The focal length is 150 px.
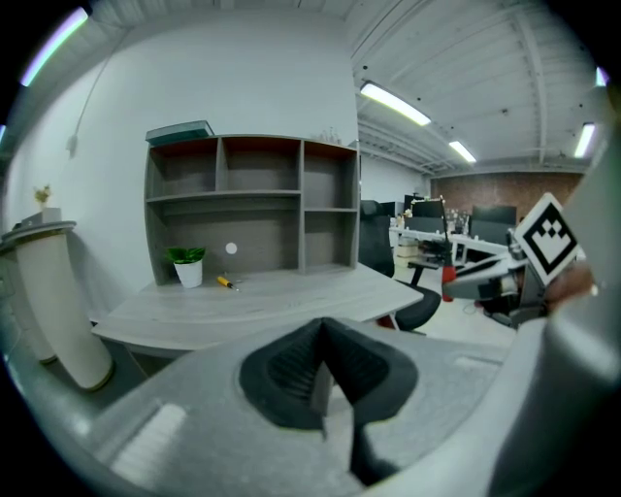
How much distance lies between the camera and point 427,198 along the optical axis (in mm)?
2095

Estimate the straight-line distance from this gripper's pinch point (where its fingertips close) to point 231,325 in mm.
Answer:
306

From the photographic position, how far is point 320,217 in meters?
0.711

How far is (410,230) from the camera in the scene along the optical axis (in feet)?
7.764

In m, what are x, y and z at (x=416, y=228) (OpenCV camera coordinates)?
(1.757, -0.321, 2.257)

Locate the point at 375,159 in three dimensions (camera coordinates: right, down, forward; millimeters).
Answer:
(1563, -2320, 3399)

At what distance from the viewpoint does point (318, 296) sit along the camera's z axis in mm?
443

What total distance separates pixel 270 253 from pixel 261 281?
15.1cm

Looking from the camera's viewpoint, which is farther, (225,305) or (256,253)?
(256,253)

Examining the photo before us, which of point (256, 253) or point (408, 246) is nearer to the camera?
point (256, 253)

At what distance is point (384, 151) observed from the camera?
10.277ft

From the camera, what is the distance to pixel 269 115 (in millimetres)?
530

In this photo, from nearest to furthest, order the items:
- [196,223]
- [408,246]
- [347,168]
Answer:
[196,223] < [347,168] < [408,246]

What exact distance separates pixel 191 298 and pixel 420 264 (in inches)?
53.07

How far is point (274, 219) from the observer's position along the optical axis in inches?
25.25

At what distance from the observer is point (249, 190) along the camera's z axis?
0.478 metres

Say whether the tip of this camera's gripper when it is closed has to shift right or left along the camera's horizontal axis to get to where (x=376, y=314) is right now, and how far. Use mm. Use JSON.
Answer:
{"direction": "right", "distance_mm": 150}

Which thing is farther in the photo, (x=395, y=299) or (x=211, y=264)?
(x=211, y=264)

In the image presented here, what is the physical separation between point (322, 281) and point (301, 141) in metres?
0.553

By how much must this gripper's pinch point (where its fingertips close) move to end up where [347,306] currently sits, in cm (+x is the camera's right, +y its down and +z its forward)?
(8.1, 11.3, 27.8)

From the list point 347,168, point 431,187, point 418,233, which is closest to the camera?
point 347,168

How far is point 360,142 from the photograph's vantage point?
288.8 centimetres

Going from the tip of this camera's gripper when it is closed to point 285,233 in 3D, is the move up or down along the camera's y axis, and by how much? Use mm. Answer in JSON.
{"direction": "up", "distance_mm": 116}

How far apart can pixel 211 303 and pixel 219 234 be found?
326 millimetres

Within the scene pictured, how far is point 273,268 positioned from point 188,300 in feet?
1.235

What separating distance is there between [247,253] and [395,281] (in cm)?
63.8

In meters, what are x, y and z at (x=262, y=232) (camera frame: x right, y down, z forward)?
(-0.241, -0.065, 0.635)
